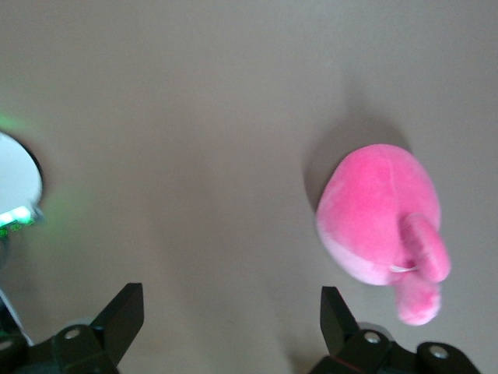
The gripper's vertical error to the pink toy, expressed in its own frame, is 2.6cm up.
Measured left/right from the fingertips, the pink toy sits 14.4cm right.
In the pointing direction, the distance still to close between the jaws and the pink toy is 15.4cm.
